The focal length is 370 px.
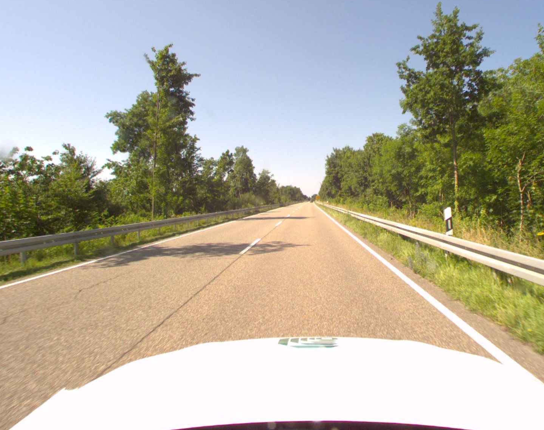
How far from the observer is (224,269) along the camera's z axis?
327 inches

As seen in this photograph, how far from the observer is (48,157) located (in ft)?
66.8

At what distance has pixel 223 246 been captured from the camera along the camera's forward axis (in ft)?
41.5

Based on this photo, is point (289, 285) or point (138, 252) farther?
point (138, 252)

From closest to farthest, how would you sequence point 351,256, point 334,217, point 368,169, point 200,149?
point 351,256 → point 334,217 → point 368,169 → point 200,149

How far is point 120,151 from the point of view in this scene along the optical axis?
40.4 meters

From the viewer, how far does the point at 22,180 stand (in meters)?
20.3

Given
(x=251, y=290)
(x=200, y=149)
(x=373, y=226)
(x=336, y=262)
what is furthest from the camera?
(x=200, y=149)

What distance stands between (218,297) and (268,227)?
48.9ft

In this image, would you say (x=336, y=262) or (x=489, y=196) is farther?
(x=489, y=196)

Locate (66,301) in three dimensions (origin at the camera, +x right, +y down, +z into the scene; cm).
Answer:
(-320, 132, 613)

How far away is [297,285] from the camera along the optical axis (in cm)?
644

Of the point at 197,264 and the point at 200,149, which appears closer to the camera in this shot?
the point at 197,264

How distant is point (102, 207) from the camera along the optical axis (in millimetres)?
27636

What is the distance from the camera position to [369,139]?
5671 centimetres

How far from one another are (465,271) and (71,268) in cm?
867

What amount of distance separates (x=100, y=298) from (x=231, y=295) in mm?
2082

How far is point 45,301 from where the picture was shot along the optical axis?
6081mm

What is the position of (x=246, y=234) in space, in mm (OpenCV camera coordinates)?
(-1069, 861, 16924)

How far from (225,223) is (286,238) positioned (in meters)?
11.7

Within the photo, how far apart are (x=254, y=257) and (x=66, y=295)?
14.9 ft

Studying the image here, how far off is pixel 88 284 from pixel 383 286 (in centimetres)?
548

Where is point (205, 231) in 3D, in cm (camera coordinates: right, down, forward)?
(-338, 82, 1945)
